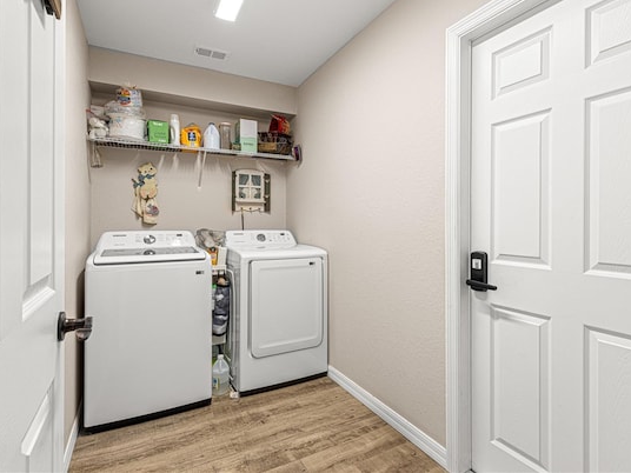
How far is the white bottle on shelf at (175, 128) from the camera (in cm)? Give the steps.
Opposite edges: (174, 113), (176, 146)
Physical size ≈ 25.9 cm
Size in the image = √((176 − 174)² + (146 − 113)²) = 33 px
Focal length ≈ 350 px
Depth = focal length × physical size / size in the image = 350 × 25.9 / 33 = 274.7 cm
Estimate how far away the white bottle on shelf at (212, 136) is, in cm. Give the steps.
Opposite edges: (211, 122), (211, 149)
Physical size ≈ 22.8 cm
Size in the image = 149 − 122 = 27 px
Depth = focal length × physical size / size in the image = 350 × 22.8 / 27 = 295.6 cm
